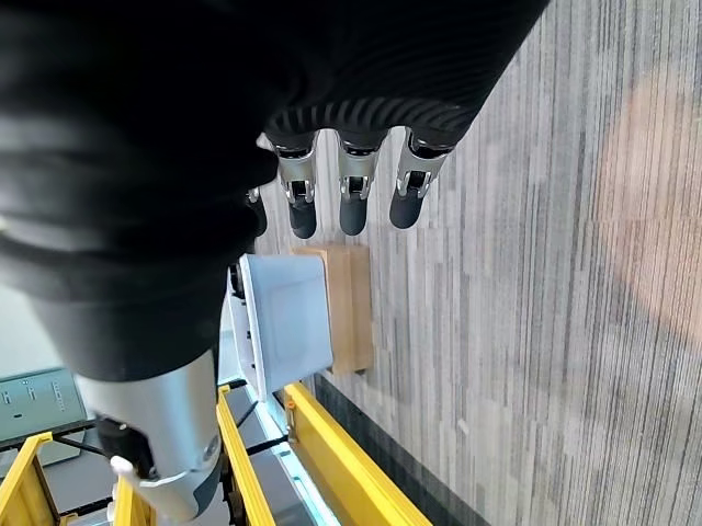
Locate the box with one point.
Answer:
(285, 313)

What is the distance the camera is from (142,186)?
0.164 ft

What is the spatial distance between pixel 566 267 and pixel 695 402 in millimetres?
214

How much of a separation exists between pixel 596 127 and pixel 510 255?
0.687 feet

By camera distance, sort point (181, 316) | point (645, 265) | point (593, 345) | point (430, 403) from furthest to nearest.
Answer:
point (430, 403), point (593, 345), point (645, 265), point (181, 316)

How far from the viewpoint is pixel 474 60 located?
6.7cm

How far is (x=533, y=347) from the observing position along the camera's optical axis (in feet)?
1.89

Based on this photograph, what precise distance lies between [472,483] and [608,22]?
82.3cm

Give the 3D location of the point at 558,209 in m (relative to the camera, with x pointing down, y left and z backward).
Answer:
(-0.099, -0.319, -0.494)

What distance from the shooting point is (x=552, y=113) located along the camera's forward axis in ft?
1.55

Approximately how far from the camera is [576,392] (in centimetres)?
53.3

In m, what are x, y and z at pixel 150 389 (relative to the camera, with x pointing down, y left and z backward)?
(0.021, 0.035, -0.067)

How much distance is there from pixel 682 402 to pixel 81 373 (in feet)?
1.99

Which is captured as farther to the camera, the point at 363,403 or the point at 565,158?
the point at 363,403

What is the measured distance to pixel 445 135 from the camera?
0.343ft

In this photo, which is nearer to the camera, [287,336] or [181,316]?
[181,316]

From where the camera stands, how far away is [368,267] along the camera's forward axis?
0.94 metres

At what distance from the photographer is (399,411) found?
93.8cm
